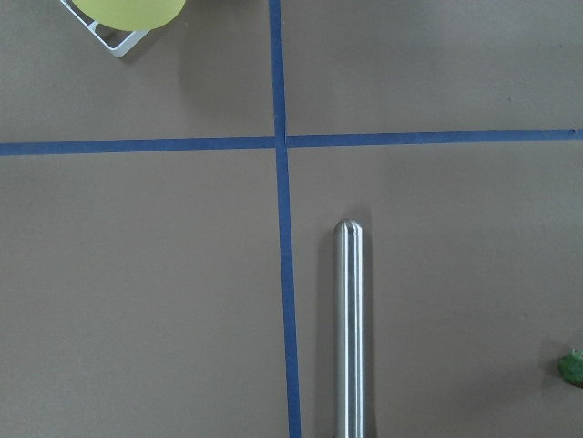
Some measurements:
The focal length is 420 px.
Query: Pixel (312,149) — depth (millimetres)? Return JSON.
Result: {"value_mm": 354}
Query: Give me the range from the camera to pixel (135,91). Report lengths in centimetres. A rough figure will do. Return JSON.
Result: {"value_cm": 34}
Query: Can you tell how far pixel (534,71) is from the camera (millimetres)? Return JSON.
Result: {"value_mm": 376}
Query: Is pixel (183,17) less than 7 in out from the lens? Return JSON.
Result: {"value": false}
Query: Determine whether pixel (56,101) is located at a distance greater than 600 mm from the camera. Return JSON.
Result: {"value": false}
